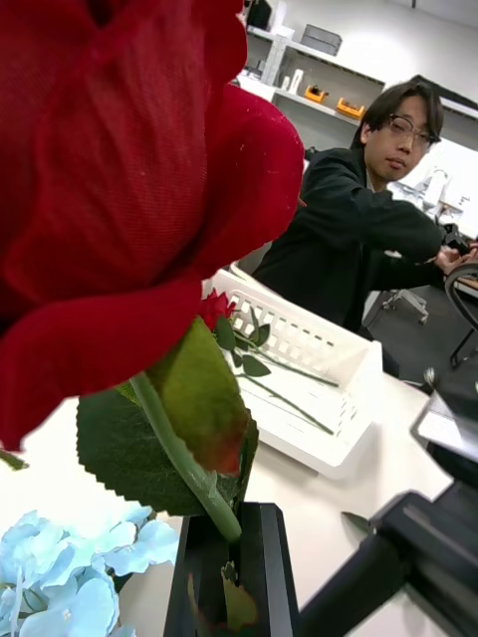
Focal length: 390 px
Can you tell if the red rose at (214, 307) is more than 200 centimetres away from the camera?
no
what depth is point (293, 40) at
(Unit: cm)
487.3 centimetres
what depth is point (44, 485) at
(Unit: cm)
40.0 centimetres
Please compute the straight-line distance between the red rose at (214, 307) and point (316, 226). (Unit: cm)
42.9 centimetres
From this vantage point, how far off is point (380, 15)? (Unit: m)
4.560 metres
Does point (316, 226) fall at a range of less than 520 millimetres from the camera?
no
